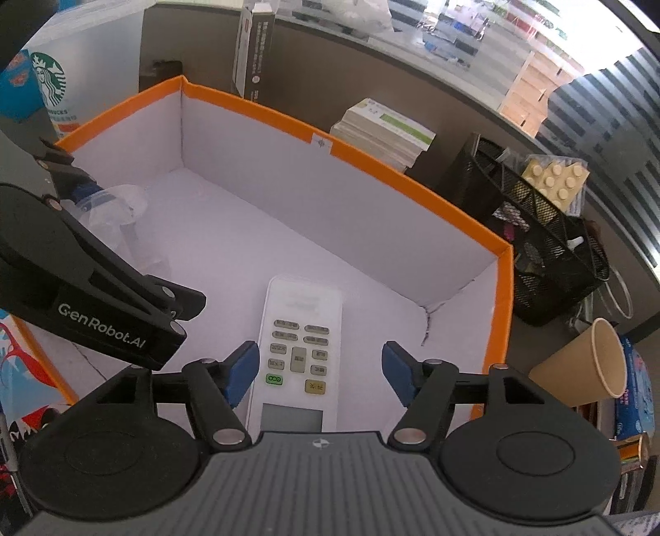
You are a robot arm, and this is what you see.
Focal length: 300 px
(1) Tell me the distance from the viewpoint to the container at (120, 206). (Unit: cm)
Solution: 12.0 centimeters
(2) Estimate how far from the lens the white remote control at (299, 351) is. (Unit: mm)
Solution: 192 millimeters
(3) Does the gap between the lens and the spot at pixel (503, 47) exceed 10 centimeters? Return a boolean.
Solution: true
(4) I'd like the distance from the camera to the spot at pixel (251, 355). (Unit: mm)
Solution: 119 millimeters
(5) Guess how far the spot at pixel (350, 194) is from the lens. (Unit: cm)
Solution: 20.8 centimeters
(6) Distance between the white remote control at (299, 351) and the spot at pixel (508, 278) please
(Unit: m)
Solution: 0.137 meters
